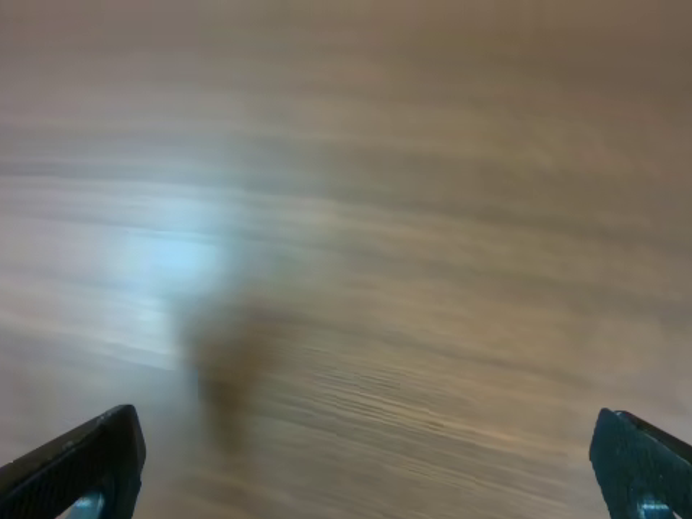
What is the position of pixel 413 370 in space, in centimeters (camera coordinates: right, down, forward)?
(4.8, 7.7, 32.3)

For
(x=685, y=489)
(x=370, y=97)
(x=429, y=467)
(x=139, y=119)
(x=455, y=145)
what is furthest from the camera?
(x=139, y=119)

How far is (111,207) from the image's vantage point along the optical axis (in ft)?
1.41

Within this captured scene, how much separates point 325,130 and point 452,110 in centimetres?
10.7

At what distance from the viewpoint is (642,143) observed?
0.33m

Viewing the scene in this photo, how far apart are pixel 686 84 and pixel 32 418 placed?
568 mm

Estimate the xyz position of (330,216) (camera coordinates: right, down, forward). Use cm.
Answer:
(-1.2, -3.4, 37.4)

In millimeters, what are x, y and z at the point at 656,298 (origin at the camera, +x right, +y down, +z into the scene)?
(207, 26, 297)

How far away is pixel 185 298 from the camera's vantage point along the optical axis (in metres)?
0.38

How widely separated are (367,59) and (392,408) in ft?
0.95

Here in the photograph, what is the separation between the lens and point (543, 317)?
31.2 centimetres

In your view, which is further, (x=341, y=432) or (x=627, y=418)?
(x=341, y=432)

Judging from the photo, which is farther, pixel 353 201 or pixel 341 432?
pixel 353 201

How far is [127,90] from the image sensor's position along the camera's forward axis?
0.47 m

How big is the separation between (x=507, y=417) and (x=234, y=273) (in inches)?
9.00

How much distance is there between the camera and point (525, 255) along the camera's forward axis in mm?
327

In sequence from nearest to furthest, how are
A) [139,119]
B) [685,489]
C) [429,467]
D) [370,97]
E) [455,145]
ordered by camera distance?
[685,489] < [429,467] < [455,145] < [370,97] < [139,119]

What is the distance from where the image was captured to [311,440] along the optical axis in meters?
0.33

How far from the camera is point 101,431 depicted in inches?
3.28

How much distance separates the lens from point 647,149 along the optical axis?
1.071 ft

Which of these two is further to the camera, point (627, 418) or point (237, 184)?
point (237, 184)

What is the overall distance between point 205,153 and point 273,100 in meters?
0.08

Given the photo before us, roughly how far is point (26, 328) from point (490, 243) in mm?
388
